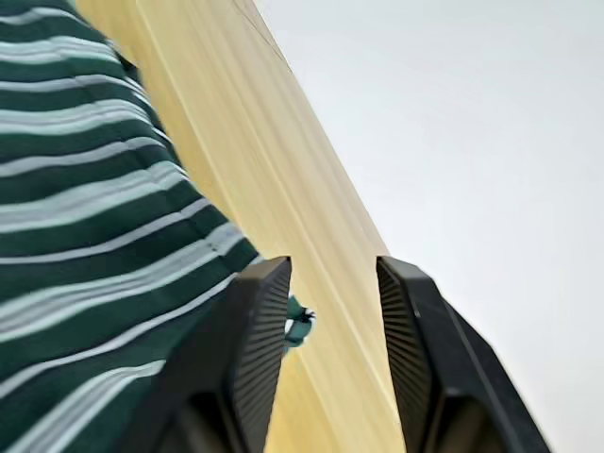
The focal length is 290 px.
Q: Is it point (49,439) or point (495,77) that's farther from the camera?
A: point (495,77)
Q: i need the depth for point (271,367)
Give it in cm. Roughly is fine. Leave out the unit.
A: 7
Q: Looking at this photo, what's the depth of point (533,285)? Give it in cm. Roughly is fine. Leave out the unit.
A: 53
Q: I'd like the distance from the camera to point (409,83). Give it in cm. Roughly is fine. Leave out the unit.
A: 58
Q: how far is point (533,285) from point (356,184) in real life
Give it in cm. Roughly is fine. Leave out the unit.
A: 39
